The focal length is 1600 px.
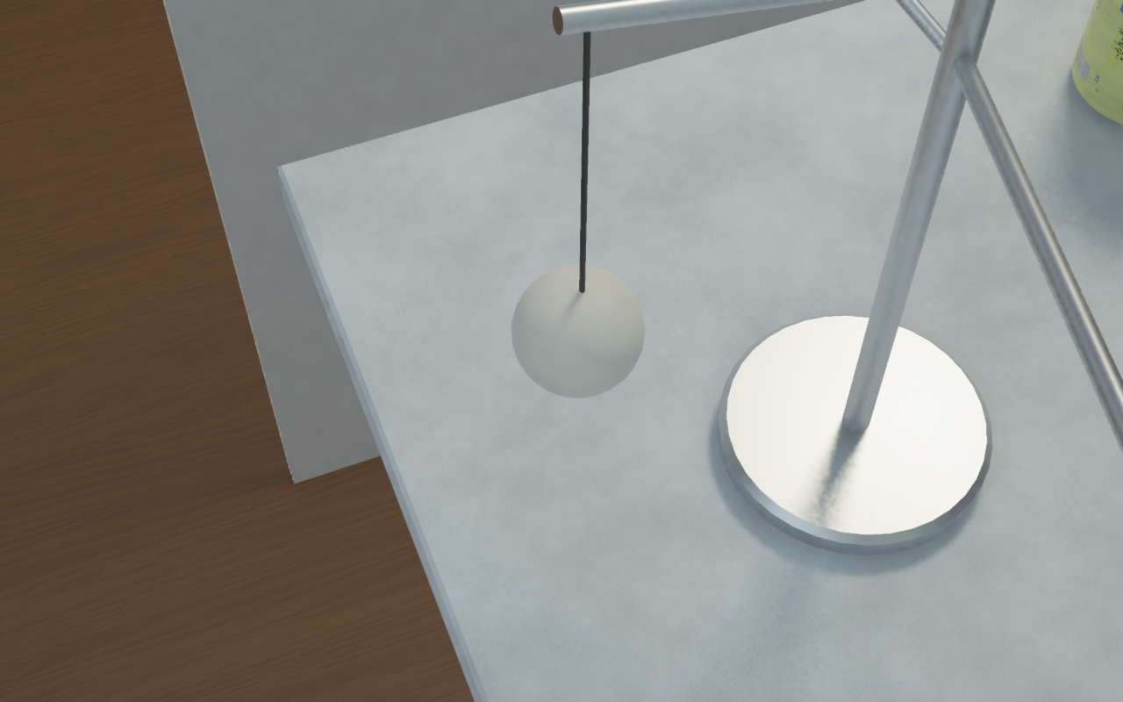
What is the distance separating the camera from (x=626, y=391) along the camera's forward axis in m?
0.656

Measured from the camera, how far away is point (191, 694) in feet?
4.788

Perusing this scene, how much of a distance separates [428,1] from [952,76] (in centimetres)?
73.6

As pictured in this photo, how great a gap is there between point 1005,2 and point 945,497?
0.976 ft

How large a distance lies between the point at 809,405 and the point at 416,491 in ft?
0.523

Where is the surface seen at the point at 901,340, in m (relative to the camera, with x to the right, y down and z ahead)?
(0.139, -0.004, 0.654)

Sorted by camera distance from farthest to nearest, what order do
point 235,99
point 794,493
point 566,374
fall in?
point 235,99, point 794,493, point 566,374

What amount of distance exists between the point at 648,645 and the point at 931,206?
0.193m

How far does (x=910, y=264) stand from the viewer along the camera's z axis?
542mm

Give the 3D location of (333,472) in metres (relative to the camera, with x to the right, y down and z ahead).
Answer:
(-0.227, 0.121, 1.594)

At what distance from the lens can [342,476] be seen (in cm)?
159.2

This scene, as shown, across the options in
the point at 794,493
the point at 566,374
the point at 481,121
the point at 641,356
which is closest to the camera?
the point at 566,374

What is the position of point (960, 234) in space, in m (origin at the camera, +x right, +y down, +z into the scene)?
(0.176, -0.051, 0.704)

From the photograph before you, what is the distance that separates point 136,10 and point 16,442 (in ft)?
2.052

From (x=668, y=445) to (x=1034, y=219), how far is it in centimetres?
26.2

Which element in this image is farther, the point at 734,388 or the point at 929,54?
the point at 929,54

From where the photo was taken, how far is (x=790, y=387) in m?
0.641

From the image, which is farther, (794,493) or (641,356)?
(641,356)

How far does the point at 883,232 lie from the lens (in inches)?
27.76

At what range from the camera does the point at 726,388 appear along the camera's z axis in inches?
25.32

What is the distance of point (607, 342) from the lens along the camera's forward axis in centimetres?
49.4

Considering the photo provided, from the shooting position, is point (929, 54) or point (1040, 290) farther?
point (929, 54)

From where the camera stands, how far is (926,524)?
0.606 meters
